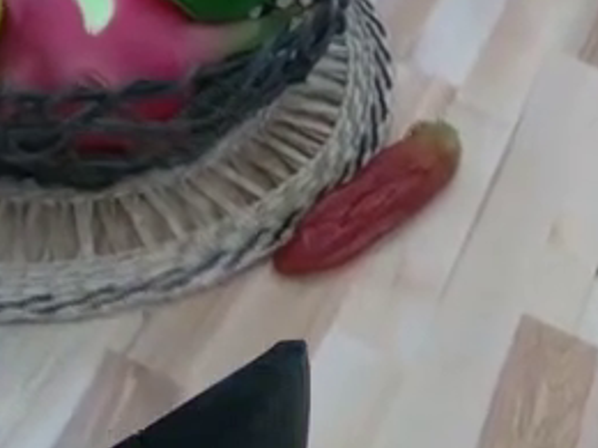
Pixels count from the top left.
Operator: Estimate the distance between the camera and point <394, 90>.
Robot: Maybe 18.7 in.
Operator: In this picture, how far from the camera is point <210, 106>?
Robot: The depth is 13.5 in.
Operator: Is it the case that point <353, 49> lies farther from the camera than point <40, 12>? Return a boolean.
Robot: True
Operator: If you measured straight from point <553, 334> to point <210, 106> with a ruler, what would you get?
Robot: That's roughly 8.2 in.
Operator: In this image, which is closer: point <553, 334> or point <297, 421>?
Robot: Point <297, 421>, by the look of it.
